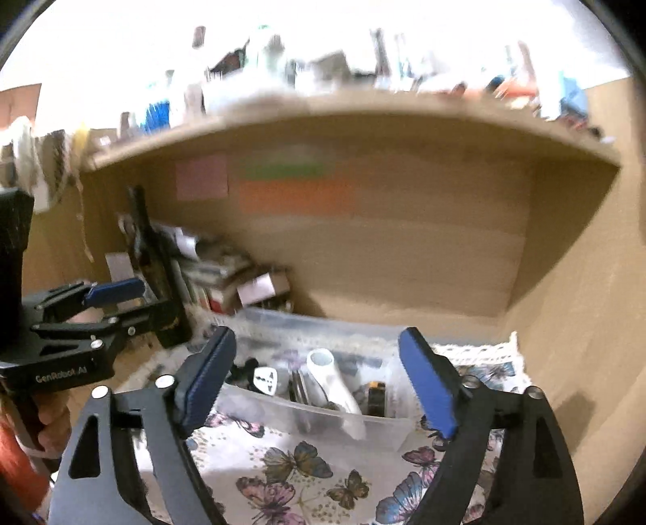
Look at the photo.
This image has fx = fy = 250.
Input: How far away does the surface at (349, 235) sit from the point where this was shot, in cm?
Output: 41.5 cm
Input: Measure how far the surface at (349, 235) and the surface at (330, 101) are from each other. In cm, please.
Output: 27.2 cm
Input: how far apart the surface at (206, 328) and the surface at (139, 211)
In cm, please.
Output: 23.9 cm
Input: camera to the surface at (330, 101) distance pls
In cm, please.
Output: 15.5 cm
Input: Estimate the distance from the camera to the surface at (372, 275). In cm, please.
Output: 42.9 cm
Input: What's the distance from my viewpoint to the surface at (360, 342), in cm?
Output: 39.1 cm
Input: Estimate how far from the lens the surface at (206, 328) is. In cm, please.
Output: 42.0 cm
Input: What's the z-distance of the surface at (139, 211) from the camera, in cm?
Output: 31.5 cm
